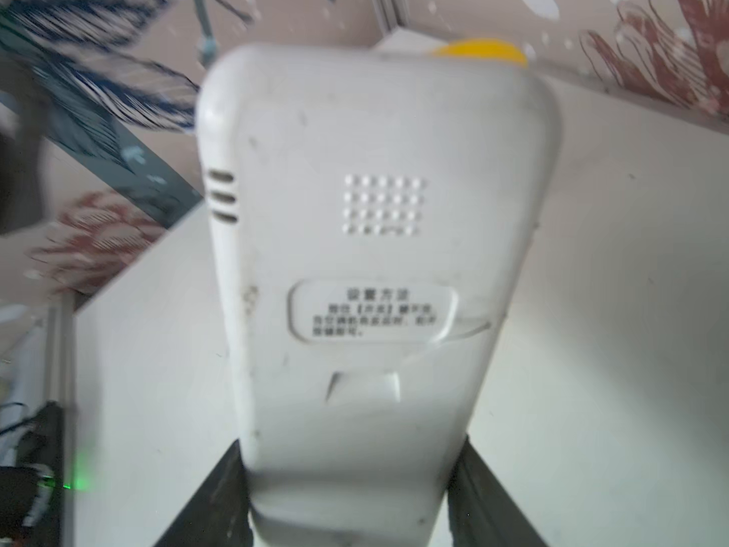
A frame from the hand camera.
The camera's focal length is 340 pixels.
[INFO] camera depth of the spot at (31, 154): 11.0cm
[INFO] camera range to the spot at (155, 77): 46.8cm
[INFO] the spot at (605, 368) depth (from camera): 25.2cm
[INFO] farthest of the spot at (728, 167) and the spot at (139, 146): the spot at (139, 146)
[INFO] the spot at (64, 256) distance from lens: 54.0cm
